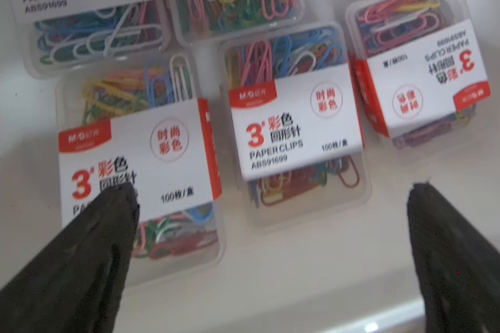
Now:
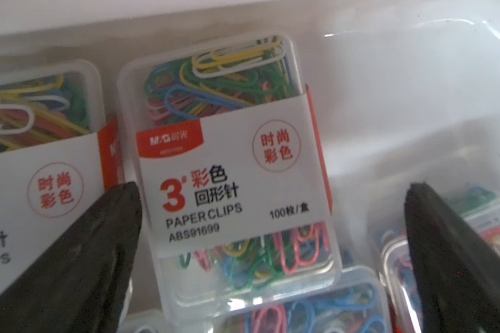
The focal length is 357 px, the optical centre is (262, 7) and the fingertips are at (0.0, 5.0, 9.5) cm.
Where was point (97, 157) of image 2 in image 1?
out of view
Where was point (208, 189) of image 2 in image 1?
out of view
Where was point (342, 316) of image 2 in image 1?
[312, 48]
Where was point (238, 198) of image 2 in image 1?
out of view
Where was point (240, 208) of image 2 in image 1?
out of view
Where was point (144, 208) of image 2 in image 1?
out of view
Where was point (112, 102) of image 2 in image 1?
out of view
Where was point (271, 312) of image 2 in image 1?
[260, 44]
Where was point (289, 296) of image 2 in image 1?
[273, 27]
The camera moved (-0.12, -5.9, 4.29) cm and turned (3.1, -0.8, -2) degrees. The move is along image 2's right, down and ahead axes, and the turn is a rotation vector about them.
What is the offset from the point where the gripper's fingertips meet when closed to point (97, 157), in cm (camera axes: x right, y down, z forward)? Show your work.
Same point in image 1: out of view, so can't triangulate
Depth ≈ 9.0 cm
Right of the camera ≈ -4.2 cm
Down from the camera ≈ 3.5 cm
From the fingertips = (right, down, depth) − fingertips = (-4.2, 3.5, 9.0) − (0.0, 5.0, 9.5) = (-4.2, -1.5, -0.5) cm
Would closing now pinch that exact spot? maybe
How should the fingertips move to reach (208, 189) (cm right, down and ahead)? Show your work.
Same point in image 1: out of view, so can't triangulate
Depth ≈ 9.1 cm
Right of the camera ≈ -1.4 cm
Down from the camera ≈ 4.3 cm
From the fingertips = (right, down, depth) − fingertips = (-1.4, 4.3, 9.1) − (0.0, 5.0, 9.5) = (-1.4, -0.7, -0.4) cm
Would closing now pinch that exact spot? yes
